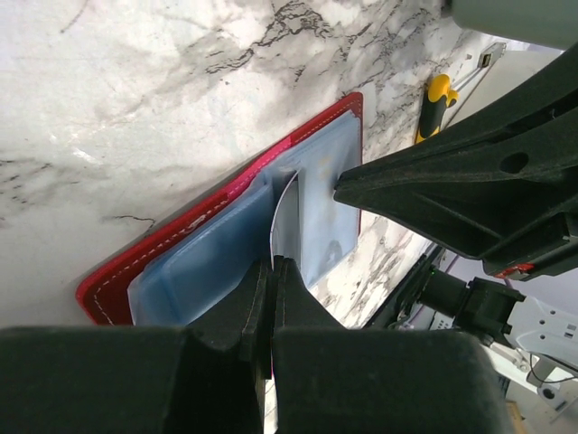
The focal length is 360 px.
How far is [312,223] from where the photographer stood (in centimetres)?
18.4

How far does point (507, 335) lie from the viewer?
457 millimetres

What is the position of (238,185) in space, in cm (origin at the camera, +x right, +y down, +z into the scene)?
(-2.0, -1.4, 13.6)

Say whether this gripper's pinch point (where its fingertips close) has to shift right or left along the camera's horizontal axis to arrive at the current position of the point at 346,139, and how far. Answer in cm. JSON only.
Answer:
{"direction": "right", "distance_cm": 3.5}

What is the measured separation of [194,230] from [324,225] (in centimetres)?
8.6

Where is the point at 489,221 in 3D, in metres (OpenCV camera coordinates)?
(0.091, 0.000, 0.161)

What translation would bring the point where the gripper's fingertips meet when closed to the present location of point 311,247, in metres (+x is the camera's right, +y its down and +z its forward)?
(0.017, -0.005, 0.042)

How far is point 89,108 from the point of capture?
0.286ft

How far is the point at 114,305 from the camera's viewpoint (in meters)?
0.111

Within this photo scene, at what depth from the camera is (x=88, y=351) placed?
32 mm

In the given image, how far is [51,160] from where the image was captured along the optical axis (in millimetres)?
85

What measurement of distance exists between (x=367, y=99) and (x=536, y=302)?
16.26 inches

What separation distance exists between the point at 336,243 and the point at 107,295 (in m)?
0.135

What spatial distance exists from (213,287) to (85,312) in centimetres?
4.4

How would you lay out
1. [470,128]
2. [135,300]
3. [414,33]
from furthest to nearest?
[414,33], [470,128], [135,300]

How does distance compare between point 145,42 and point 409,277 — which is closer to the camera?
point 145,42

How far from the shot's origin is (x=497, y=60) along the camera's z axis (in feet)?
1.271

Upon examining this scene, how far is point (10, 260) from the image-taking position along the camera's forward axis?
86 mm

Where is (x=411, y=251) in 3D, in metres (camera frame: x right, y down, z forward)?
(0.153, 0.039, 0.453)

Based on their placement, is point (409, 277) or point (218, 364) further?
point (409, 277)

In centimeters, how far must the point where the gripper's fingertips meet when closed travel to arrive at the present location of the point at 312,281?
6.3

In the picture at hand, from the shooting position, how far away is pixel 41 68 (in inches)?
3.00

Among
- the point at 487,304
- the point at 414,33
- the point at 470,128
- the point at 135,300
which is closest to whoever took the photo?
the point at 135,300

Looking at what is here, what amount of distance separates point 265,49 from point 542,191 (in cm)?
12.2

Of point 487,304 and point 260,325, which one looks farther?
point 487,304

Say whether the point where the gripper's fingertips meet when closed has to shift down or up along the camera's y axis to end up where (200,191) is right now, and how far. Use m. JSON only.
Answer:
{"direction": "up", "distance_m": 0.030}

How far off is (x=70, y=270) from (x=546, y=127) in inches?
6.38
